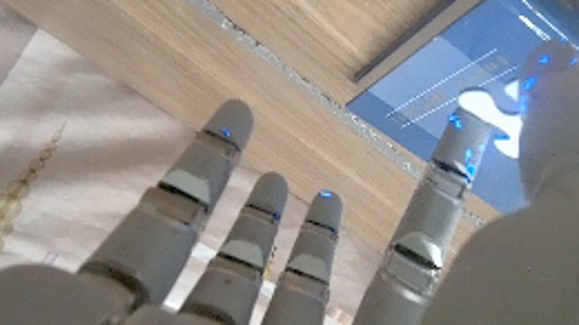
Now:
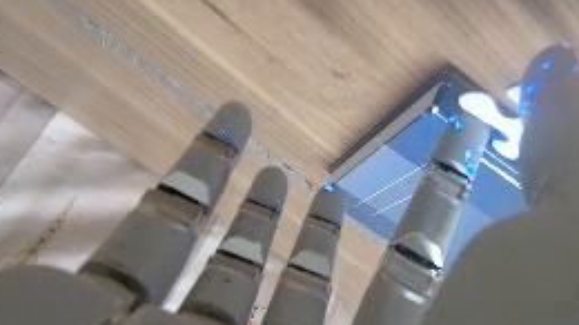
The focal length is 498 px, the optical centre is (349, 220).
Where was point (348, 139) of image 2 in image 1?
[383, 38]
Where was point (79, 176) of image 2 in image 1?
[65, 101]
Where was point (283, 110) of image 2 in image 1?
[308, 7]
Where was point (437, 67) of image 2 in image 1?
out of view
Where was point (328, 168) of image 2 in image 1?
[353, 77]
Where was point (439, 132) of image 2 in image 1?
[509, 13]
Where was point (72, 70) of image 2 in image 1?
out of view
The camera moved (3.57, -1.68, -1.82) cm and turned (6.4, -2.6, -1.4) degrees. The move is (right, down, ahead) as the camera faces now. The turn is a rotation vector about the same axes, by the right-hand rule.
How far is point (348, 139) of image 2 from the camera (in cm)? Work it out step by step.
Match in image 1: (383, 38)
Lens distortion: small, but non-square pixels can throw off triangulation
Depth: about 31.9 cm
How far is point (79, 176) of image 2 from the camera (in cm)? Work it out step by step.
Match in image 1: (65, 101)
Lens distortion: small, but non-square pixels can throw off triangulation
Depth: about 56.7 cm
